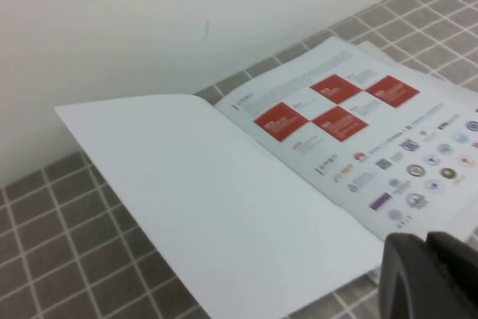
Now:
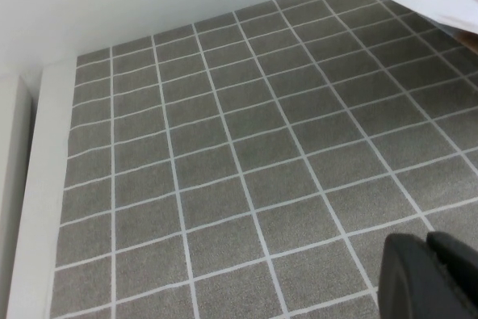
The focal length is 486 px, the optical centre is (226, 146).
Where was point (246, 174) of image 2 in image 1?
out of view
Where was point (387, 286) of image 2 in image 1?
on the gripper
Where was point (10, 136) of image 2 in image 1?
out of view
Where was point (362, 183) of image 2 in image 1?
out of view
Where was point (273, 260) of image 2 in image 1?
out of view
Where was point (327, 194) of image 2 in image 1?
out of view
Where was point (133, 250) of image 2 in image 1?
out of view
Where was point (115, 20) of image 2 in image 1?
out of view
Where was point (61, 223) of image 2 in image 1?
out of view
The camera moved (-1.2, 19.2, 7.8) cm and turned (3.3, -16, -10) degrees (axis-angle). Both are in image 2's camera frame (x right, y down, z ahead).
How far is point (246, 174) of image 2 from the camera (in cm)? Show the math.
Same point in image 1: out of view, so can't triangulate
Depth ≈ 38.5 cm
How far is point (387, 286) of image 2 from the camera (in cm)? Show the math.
Same point in image 1: it moves with the camera, so can't triangulate
Depth ≈ 10.8 cm
